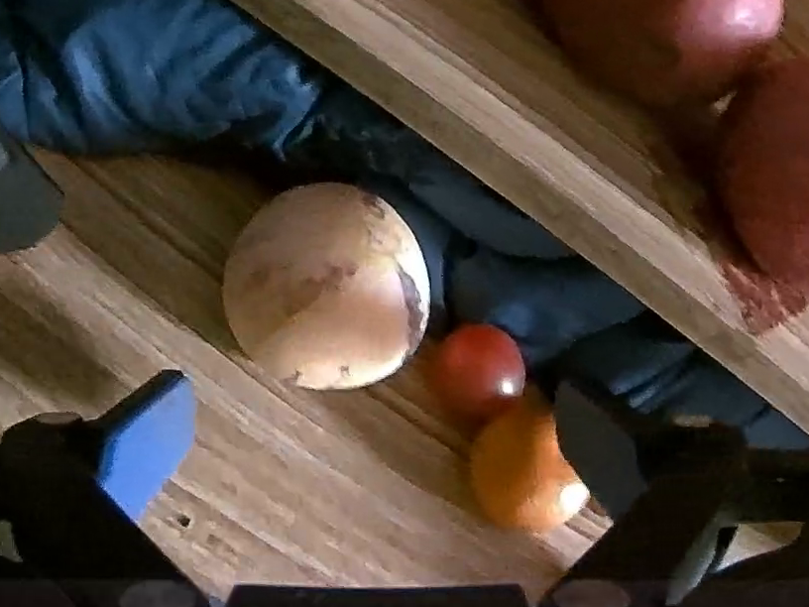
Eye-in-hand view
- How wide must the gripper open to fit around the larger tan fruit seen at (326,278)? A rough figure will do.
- 5 centimetres
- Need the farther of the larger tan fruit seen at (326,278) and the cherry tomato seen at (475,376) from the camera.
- The cherry tomato
